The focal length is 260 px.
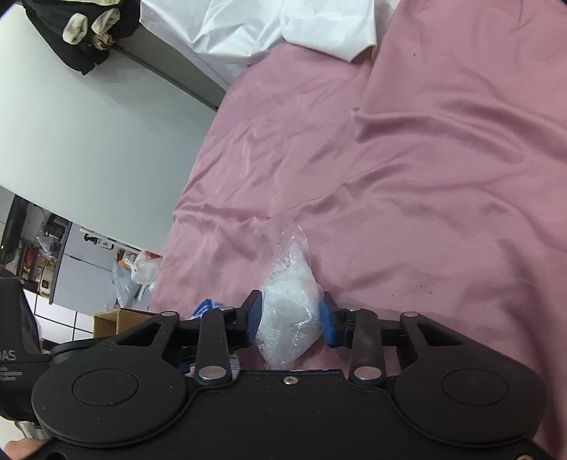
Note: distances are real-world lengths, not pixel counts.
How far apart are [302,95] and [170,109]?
1.310 meters

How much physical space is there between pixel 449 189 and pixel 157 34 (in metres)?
0.769

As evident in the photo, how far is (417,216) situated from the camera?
14.4 centimetres

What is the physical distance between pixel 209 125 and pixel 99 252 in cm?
157.8

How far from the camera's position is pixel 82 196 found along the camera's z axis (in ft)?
3.220

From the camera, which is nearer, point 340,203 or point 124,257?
point 340,203

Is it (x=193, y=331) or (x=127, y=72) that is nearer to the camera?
(x=193, y=331)

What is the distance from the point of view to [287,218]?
22.5 centimetres

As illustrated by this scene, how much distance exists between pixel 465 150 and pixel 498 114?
3.6cm

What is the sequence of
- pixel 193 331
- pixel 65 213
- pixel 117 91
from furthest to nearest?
pixel 117 91, pixel 65 213, pixel 193 331

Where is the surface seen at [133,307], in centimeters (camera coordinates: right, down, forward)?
(-129.5, 61.0, 184.2)

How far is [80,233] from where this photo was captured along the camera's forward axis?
5.938 ft

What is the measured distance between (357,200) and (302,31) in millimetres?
329

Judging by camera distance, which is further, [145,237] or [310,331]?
[145,237]

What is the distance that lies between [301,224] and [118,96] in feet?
4.691

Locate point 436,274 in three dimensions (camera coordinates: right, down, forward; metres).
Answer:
(0.077, 0.022, 0.125)

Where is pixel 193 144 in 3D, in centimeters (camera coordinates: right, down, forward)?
(-55.9, -51.1, 139.4)

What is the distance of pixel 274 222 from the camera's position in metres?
0.235

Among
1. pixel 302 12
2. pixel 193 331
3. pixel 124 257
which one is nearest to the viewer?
pixel 193 331

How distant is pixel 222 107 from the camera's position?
49.1 cm

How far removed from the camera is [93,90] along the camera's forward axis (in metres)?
0.927

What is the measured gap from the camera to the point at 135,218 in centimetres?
118.9

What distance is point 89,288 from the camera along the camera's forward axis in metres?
1.882
